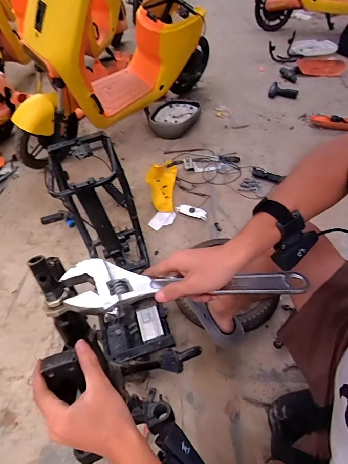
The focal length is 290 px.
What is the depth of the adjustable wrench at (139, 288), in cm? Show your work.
Edges: (59, 281), (307, 281)
Actual size across the line of sight: about 35.8 cm
Apparent size = 307 - 59 = 248 px
Depth = focal length * actual size / apparent size = 290 * 35.8 / 248 = 41.9 cm
